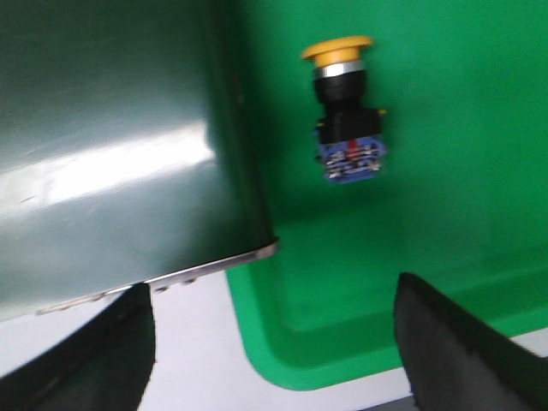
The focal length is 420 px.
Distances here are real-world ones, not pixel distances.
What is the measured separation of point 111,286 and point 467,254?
0.211 m

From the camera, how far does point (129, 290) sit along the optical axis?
0.106 metres

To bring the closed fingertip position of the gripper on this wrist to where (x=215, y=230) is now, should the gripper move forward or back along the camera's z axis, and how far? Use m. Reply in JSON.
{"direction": "forward", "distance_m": 0.076}

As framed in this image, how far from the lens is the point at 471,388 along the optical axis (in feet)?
0.249

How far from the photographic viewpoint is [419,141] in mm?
259

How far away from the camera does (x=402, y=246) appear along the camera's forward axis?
0.266 metres

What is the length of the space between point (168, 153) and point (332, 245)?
0.406 feet

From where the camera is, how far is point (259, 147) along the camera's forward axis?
254mm

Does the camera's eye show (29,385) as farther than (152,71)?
No

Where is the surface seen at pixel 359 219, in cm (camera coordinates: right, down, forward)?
(5.5, 1.5, 26.3)

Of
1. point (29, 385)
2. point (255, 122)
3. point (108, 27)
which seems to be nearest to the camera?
point (29, 385)

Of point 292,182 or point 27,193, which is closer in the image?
point 27,193

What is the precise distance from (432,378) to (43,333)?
0.248 m

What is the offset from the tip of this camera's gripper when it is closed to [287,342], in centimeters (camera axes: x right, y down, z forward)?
(0.7, 5.7, 13.9)

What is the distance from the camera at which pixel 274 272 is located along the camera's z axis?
26.2 cm

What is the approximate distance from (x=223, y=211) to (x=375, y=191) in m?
0.111

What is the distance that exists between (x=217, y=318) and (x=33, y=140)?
14.8cm

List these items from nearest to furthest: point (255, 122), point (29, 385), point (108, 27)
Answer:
point (29, 385) < point (108, 27) < point (255, 122)

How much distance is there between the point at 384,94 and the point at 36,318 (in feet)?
0.828

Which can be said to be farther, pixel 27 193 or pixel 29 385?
pixel 27 193

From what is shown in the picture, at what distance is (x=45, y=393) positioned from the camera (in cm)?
6.6

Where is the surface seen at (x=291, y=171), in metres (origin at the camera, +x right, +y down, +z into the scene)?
(0.012, -0.015, 0.257)

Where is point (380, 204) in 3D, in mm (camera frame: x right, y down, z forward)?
(68, 5, 262)

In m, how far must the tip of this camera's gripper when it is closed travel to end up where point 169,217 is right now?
0.091

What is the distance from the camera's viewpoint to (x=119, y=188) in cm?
18.8

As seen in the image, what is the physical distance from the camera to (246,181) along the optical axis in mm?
192

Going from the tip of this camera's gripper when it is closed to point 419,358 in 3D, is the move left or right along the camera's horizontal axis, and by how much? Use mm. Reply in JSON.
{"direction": "right", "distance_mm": 32}
